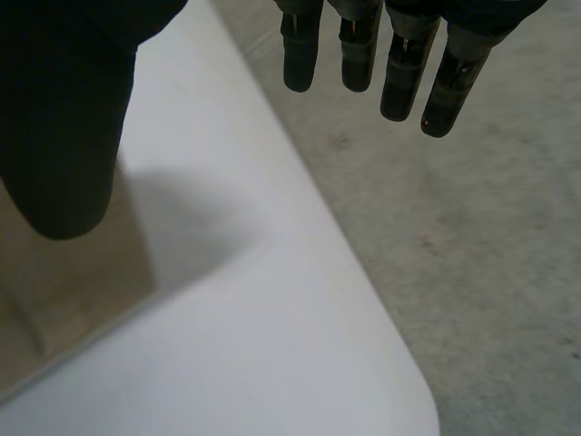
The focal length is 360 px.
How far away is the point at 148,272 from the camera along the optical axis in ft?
0.676

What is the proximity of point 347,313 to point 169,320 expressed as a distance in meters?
0.280

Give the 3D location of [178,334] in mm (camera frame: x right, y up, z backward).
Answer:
(-61, -67, -199)

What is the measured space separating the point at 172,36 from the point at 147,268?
0.312 m

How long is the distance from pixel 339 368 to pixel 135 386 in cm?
23.1

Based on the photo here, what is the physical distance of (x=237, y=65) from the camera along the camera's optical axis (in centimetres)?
55.0

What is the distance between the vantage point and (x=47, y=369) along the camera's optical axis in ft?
0.460

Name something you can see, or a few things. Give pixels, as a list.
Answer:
- shorts (64, 290)

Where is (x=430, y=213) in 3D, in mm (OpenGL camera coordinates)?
(215, 2, -535)

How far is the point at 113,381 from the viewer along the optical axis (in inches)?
6.19

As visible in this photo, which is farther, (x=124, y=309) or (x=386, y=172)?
(x=386, y=172)

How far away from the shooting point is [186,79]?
0.381 m

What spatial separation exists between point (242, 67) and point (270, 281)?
1.280 ft

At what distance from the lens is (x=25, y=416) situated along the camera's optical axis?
127 millimetres

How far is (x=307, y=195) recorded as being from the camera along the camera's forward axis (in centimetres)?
52.9

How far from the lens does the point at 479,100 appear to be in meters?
0.486

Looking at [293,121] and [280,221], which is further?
[293,121]

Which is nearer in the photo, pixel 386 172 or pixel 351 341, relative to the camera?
pixel 351 341
